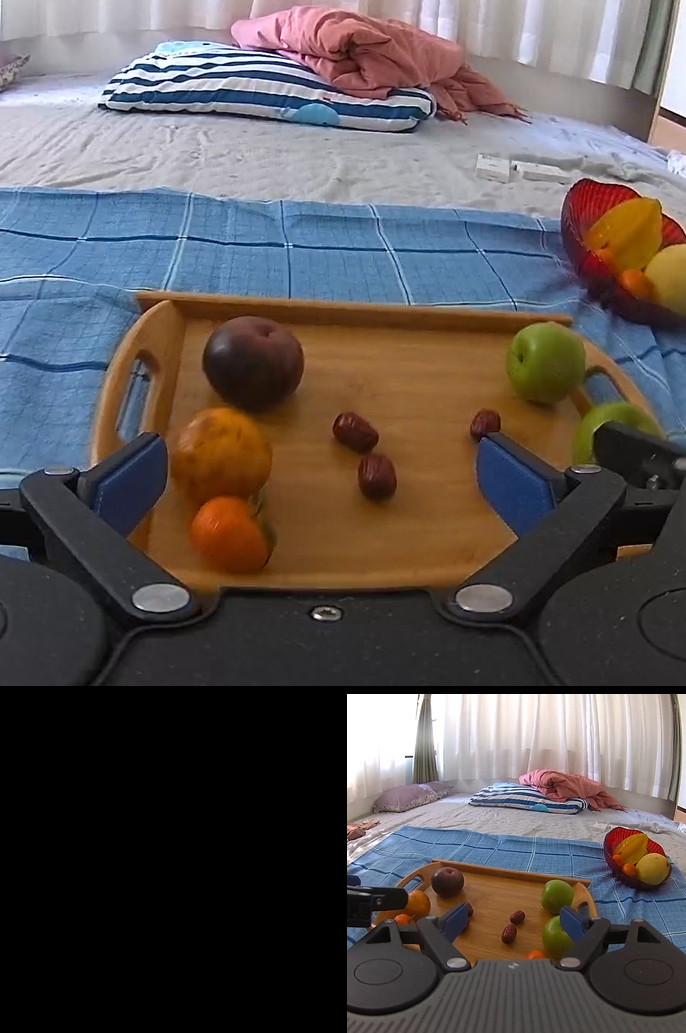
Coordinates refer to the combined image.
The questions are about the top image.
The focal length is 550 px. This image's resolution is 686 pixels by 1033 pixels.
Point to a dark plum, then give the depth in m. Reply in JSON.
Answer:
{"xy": [253, 362], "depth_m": 0.339}

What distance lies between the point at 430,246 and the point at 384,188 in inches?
8.43

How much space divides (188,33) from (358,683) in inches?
66.86

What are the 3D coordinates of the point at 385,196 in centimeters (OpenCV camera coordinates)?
(6.1, -20.9, 76.4)

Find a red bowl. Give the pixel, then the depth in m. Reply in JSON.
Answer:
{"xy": [587, 240], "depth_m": 0.591}

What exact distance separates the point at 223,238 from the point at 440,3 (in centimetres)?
132.1

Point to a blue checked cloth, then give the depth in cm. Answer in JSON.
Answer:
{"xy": [19, 299], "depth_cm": 41.5}

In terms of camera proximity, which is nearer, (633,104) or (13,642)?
(13,642)

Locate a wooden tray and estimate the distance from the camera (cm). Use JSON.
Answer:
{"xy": [432, 372], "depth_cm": 41.6}

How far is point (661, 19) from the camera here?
142.1cm

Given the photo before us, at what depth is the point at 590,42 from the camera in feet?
5.04

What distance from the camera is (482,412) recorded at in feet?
1.19

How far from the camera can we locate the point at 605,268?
0.53 meters

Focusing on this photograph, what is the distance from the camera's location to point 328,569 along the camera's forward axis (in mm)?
272

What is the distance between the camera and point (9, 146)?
803 millimetres

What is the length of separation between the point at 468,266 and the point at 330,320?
0.21 meters

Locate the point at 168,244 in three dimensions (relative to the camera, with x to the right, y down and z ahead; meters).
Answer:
(-0.176, -0.098, 0.530)

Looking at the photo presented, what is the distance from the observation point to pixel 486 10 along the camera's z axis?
1.45 m

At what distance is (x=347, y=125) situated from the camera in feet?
3.44

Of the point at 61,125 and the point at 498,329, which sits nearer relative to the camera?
the point at 498,329

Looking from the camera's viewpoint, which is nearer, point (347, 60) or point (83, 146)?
point (83, 146)
